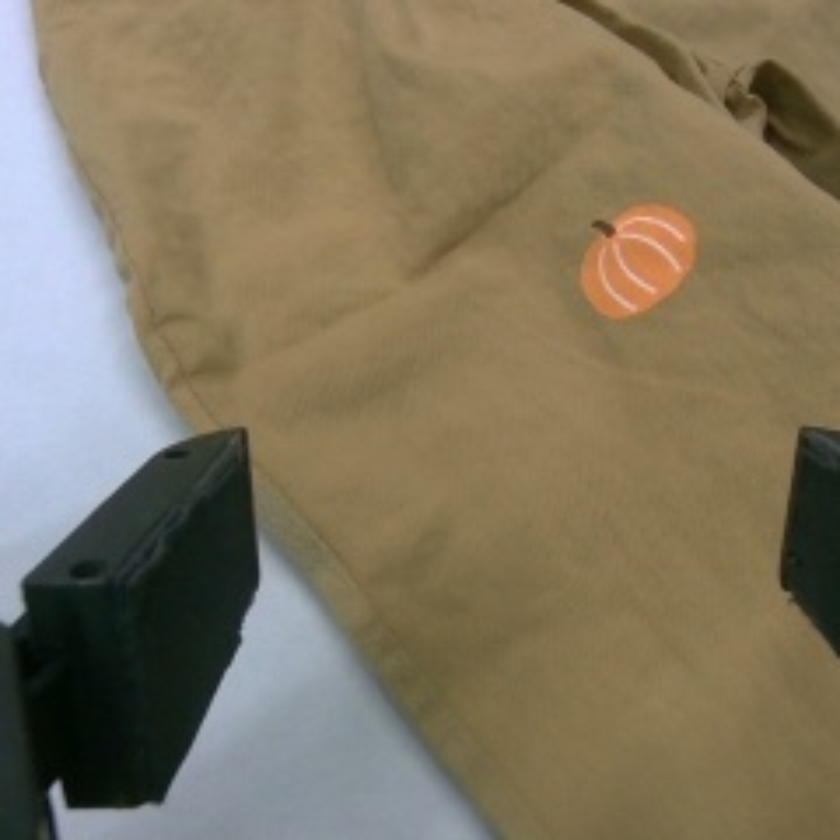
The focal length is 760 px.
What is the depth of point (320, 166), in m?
0.211
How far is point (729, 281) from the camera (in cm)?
18.0
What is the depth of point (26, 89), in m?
0.215
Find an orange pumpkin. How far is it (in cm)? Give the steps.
Position in the image: (638, 260)
Opposite edges: (638, 204), (638, 313)
Span in pixels = 313 - 204 = 109 px
Actual span ≈ 2.8 cm
Distance = focal length × actual span / span in pixels = 760 × 2.8 / 109 = 19.5 cm
